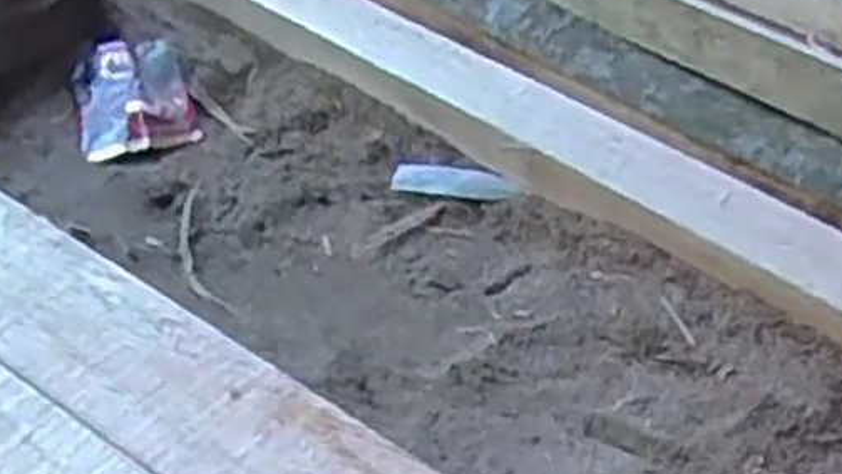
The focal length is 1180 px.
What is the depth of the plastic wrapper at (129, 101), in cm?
91.6
